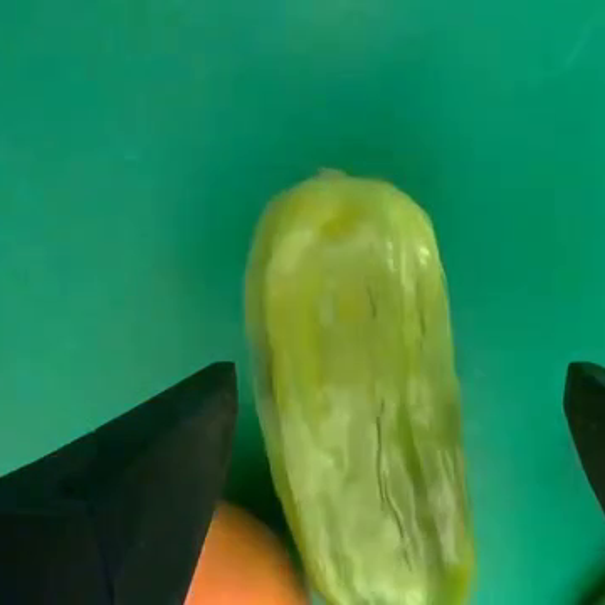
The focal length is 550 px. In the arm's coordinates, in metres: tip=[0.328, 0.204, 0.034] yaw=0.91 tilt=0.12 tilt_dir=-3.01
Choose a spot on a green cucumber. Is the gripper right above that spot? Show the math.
Green cucumber: at (365, 404)
Spot straight below the gripper: (416, 391)
Gap right in the picture ~ -0.010 m
Gap up in the picture ~ -0.002 m
Picture right, in the arm's axes = (cos(yaw), sin(yaw)) = (cos(0.91), sin(0.91)) = (0.614, 0.790)
Picture up, in the arm's axes = (-sin(yaw), cos(yaw)) = (-0.790, 0.614)
Move = gap right * picture right + gap up * picture up = -0.010 * (0.614, 0.790) + (-0.002) * (-0.790, 0.614) = (-0.005, -0.009) m
Goal = tip + move = (0.328, 0.204) + (-0.005, -0.009) = (0.323, 0.195) m
Length of the move = sqrt((-0.005)**2 + (-0.009)**2) = 0.010 m
Lined up (within 0.02 m)? 0.010 < 0.02, so yes
